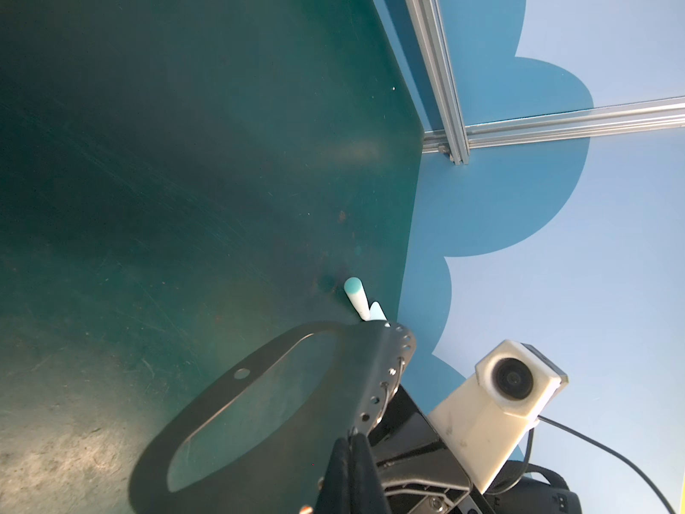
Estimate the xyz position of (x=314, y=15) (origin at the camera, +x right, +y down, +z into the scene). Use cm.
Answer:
(-2.9, -23.7, 33.1)

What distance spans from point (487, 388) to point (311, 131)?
293 mm

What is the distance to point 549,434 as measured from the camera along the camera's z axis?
0.514 meters

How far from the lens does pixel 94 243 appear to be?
173mm

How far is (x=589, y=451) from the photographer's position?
48.4 centimetres

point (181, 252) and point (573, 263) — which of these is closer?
point (181, 252)

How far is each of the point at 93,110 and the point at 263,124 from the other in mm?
128

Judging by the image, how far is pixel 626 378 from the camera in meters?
0.483

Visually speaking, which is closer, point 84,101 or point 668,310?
point 84,101

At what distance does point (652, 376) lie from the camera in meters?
0.469

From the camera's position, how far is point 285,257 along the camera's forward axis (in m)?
0.312

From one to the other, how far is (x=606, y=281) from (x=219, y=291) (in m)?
0.658

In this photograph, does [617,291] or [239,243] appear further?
[617,291]

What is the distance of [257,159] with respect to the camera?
273mm

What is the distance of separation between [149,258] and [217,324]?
7.5cm

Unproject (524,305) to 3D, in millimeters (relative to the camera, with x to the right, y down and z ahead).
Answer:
(373, 95, 575)

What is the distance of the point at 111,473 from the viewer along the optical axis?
18.0 cm

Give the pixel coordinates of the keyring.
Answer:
(362,365)
